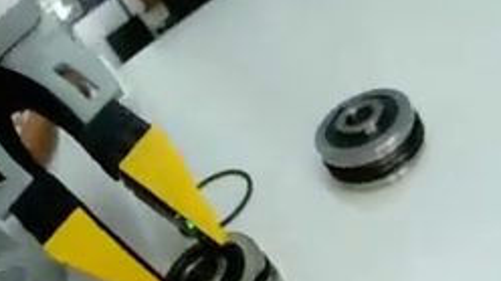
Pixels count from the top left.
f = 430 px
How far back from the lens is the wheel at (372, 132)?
Measured from the camera, the wheel at (372, 132) is 158 millimetres away.
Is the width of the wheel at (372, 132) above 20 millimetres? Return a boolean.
True
